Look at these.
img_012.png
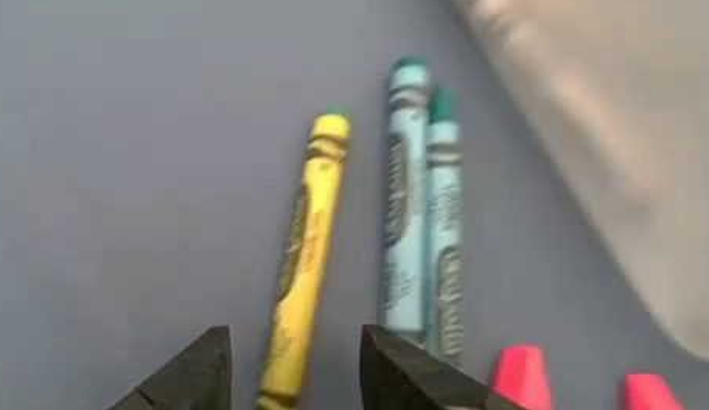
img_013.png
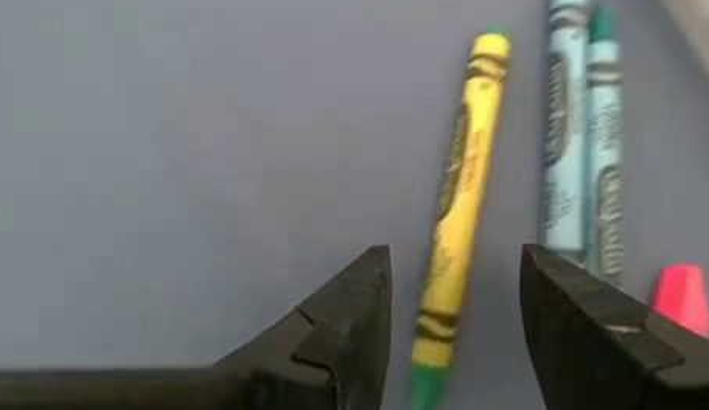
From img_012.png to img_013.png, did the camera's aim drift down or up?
down
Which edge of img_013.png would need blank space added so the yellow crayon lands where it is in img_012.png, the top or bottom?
top
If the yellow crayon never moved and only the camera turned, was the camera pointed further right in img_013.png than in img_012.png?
no
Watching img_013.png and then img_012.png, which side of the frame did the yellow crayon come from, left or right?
right
